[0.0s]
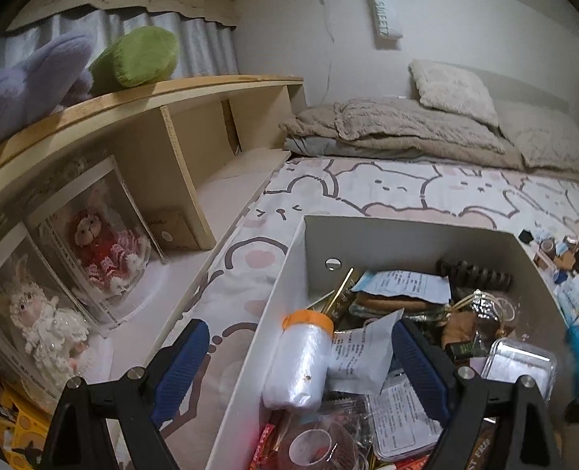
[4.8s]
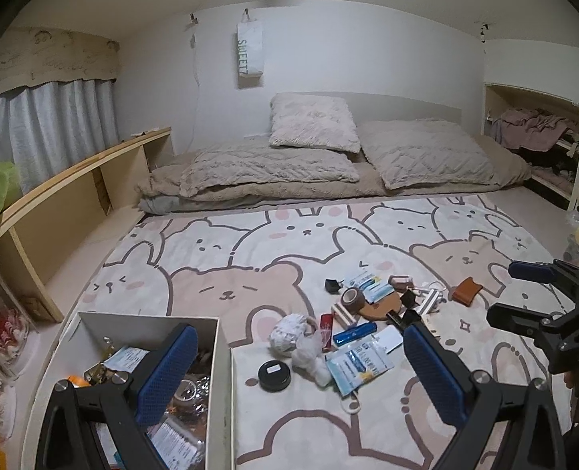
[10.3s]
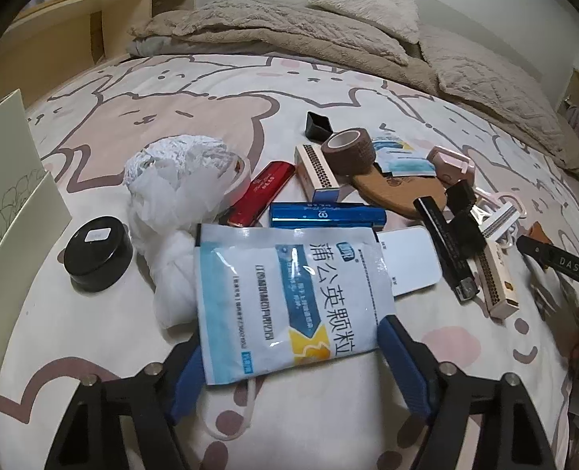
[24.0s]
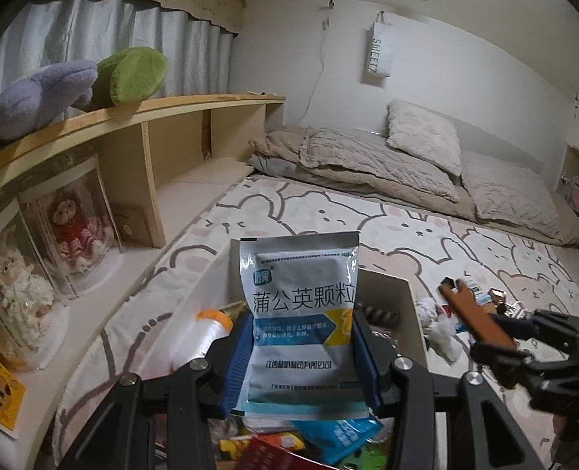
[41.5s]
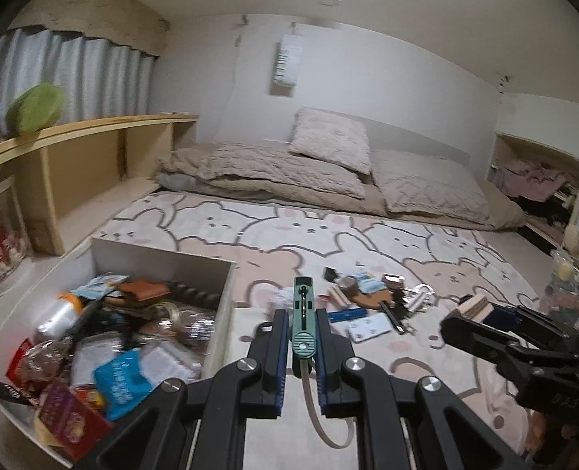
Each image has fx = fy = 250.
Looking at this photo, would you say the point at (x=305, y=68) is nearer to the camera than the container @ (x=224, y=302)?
no
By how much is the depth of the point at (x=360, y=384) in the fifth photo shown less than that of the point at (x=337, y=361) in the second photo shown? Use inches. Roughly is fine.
10 inches
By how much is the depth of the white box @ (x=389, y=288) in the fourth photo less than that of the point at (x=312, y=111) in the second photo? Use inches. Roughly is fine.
26 inches
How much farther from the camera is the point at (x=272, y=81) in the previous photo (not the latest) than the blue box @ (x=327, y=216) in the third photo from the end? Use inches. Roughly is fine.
39 inches
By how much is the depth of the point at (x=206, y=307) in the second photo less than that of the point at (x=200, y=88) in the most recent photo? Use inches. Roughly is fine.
26 inches
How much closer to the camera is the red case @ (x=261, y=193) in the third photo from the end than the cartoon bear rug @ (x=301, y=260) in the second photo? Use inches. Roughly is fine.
17 inches
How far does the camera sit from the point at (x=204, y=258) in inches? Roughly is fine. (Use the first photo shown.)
15 inches
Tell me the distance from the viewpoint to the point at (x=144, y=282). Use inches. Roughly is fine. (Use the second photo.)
21 inches
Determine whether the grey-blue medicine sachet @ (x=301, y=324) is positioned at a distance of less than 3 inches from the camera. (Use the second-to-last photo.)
no
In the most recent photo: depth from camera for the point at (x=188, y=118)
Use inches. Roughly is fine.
43 inches
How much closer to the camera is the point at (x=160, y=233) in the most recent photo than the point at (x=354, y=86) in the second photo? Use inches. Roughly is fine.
20 inches
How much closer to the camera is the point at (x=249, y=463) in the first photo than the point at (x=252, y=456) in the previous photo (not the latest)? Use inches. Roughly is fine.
1 inch
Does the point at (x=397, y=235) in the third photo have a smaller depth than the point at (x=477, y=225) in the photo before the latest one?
yes
